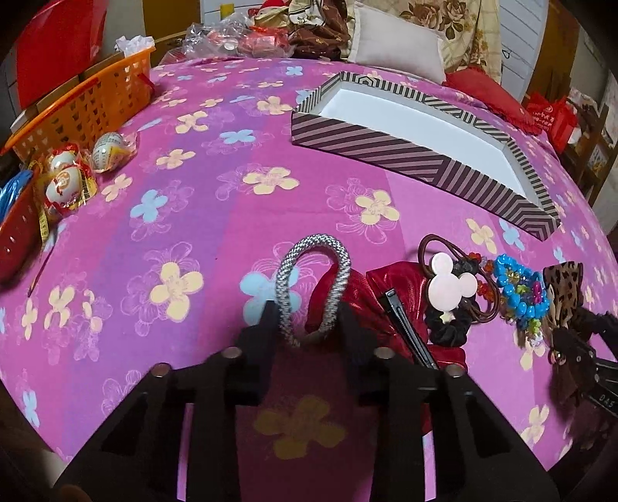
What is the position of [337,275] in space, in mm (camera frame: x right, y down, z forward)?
(18, 13, 132)

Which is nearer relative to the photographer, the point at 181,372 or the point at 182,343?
the point at 181,372

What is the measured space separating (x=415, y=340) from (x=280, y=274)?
8.3cm

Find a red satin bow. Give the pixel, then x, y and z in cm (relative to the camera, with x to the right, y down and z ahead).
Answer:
(390,286), at (4.7, 1.9, 12.6)

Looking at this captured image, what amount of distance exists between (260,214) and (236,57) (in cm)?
69.9

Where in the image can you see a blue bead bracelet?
(522, 294)

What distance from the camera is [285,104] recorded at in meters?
0.280

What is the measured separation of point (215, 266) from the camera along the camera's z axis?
0.472ft

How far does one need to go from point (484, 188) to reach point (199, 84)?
19.81 inches

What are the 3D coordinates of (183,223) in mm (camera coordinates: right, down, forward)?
(-92, -22, 162)

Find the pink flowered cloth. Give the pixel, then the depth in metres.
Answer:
[216,201], 0.176 metres

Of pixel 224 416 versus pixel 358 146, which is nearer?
pixel 224 416

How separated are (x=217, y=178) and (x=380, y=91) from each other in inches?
12.41

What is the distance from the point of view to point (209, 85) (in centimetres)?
35.1

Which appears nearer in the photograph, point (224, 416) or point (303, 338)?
point (224, 416)

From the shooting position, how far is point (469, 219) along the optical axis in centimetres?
18.4

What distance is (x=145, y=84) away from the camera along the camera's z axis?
279mm

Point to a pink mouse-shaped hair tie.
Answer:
(450, 286)

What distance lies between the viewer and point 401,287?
124 mm

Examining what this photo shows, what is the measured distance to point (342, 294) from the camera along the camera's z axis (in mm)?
126

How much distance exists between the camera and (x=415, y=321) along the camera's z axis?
0.380 feet

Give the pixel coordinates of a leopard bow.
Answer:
(564, 286)

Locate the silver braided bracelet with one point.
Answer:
(315, 270)
